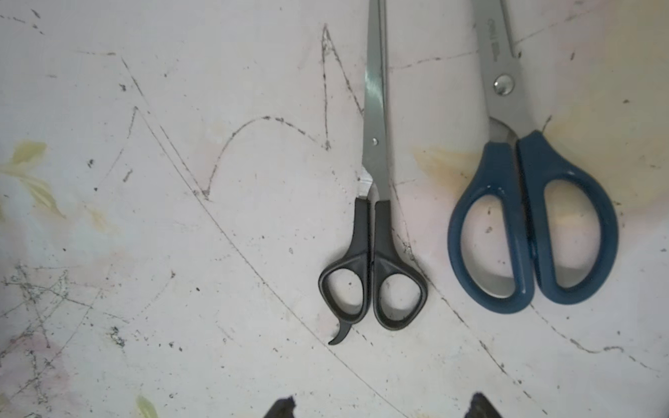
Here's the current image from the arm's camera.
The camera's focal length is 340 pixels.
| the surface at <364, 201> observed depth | 15.7 cm. |
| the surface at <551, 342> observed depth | 14.4 cm. |
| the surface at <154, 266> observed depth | 20.5 cm. |
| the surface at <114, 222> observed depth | 20.8 cm. |
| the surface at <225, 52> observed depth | 17.1 cm. |
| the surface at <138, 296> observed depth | 21.3 cm. |
